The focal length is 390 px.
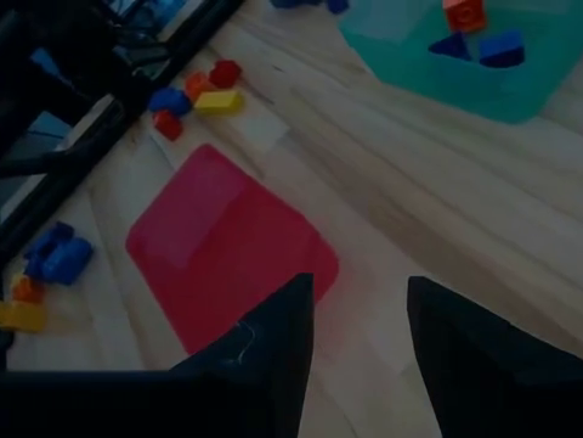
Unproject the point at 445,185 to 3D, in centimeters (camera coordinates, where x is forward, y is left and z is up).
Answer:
(30.2, -12.2, 2.6)

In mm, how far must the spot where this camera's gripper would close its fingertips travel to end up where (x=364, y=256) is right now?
212

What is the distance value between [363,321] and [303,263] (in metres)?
0.064

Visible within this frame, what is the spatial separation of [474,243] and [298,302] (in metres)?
0.224

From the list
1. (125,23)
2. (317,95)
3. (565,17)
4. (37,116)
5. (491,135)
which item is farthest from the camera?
(37,116)

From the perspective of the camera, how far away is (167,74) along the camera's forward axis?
0.651 meters

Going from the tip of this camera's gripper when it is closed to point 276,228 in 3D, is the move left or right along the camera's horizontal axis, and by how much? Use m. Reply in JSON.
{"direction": "left", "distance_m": 0.035}

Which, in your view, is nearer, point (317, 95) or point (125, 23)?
point (317, 95)

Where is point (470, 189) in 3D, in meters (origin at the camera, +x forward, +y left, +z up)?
(0.289, -0.136, 0.023)

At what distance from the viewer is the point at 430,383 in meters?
0.087

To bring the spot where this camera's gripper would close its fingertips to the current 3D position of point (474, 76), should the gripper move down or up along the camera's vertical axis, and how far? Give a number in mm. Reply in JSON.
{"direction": "up", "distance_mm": 120}

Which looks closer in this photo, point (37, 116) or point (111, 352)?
point (111, 352)

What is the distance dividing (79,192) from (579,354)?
2.242 ft

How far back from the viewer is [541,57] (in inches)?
9.51

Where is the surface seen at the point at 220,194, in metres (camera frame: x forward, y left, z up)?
(0.423, 0.073, 0.026)

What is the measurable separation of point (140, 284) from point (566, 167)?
0.429 meters

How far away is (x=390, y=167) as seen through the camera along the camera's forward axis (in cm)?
34.0

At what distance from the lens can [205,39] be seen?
653 millimetres

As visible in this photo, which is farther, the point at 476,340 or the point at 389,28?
the point at 389,28

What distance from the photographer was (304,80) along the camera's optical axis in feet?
1.519

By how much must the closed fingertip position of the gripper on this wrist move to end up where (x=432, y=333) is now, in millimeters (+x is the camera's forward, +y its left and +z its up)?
(-24, -10, -6)

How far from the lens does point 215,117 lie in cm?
53.3

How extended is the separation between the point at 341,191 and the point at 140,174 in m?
0.340

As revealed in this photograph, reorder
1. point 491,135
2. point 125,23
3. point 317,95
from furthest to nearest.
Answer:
point 125,23
point 317,95
point 491,135

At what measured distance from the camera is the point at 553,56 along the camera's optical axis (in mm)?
251

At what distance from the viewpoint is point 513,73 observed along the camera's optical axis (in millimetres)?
239
